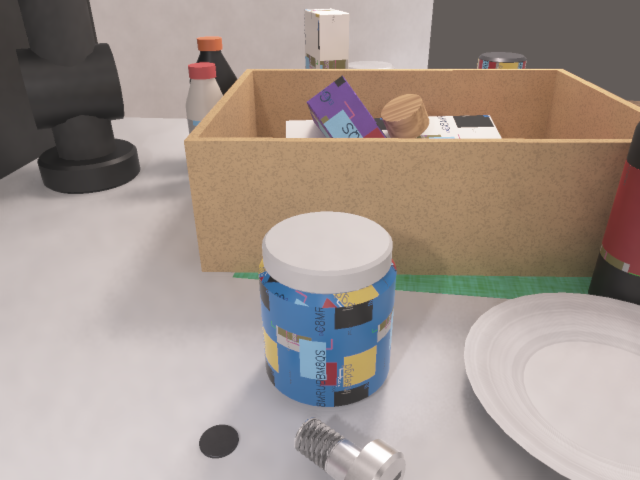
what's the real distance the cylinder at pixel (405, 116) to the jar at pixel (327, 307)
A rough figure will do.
294 millimeters.
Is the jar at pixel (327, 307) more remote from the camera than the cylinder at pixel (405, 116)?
No.
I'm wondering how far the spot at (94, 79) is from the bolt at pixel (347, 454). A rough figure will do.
508 millimeters.
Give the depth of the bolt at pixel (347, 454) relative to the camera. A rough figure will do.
254 millimeters.
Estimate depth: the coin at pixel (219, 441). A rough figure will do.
293 millimeters.
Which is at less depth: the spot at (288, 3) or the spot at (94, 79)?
The spot at (94, 79).
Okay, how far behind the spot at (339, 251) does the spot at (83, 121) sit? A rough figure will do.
309 millimeters.
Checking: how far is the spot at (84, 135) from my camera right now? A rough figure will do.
604 millimeters.
